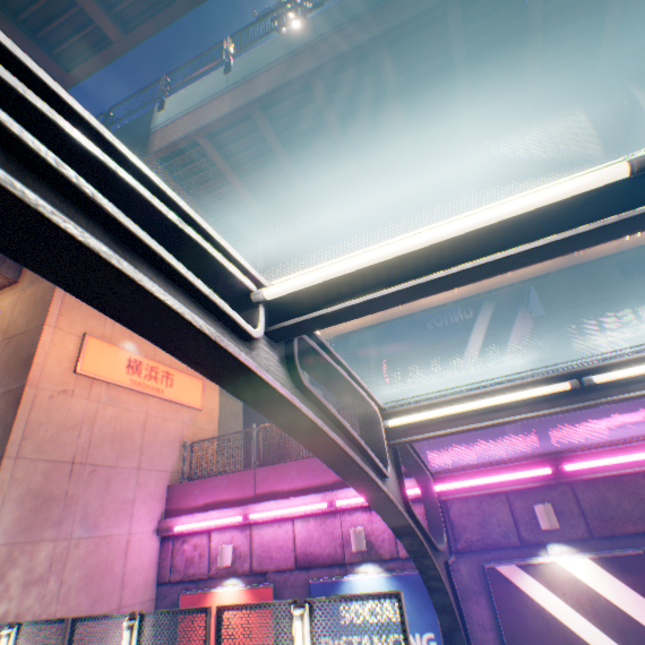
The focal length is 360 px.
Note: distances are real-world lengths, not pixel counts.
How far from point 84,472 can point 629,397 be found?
10.5m

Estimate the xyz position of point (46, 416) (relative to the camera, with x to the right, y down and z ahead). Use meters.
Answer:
(-6.10, 2.09, 8.33)

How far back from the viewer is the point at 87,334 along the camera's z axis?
9.67m

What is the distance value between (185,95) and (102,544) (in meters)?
12.4

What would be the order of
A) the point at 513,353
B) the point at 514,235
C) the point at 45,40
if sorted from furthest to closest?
the point at 513,353, the point at 45,40, the point at 514,235

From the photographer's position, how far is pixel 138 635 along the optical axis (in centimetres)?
501

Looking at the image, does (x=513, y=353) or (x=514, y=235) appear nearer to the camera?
(x=514, y=235)

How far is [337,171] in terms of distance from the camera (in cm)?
1160

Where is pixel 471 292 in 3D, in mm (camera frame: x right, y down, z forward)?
(6752, -1375, 16069)

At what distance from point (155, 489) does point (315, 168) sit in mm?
10620

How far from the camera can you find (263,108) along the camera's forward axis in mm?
9991

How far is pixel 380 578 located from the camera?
293 inches

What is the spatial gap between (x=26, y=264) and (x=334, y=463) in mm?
2736

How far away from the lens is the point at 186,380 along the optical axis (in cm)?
1247

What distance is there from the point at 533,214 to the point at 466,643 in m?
6.94

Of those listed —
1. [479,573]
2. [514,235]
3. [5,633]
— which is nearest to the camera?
[514,235]

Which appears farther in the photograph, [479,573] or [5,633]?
[479,573]

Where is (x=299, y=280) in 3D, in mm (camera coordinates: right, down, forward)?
(-140, -270, 2281)

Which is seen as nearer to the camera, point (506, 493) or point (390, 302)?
point (390, 302)

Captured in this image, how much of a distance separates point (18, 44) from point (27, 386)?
736 cm

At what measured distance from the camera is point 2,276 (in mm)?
10085

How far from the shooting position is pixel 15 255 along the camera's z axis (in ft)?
4.42

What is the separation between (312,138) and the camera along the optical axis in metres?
10.8
